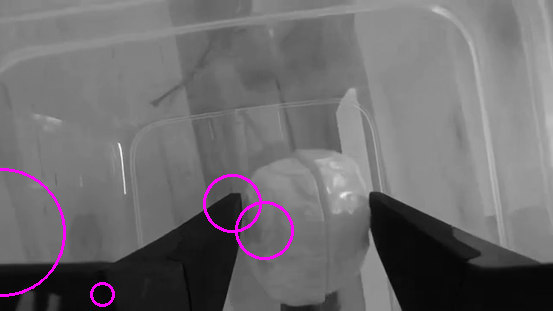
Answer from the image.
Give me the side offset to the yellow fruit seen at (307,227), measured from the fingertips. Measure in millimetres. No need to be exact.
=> 2 to the left
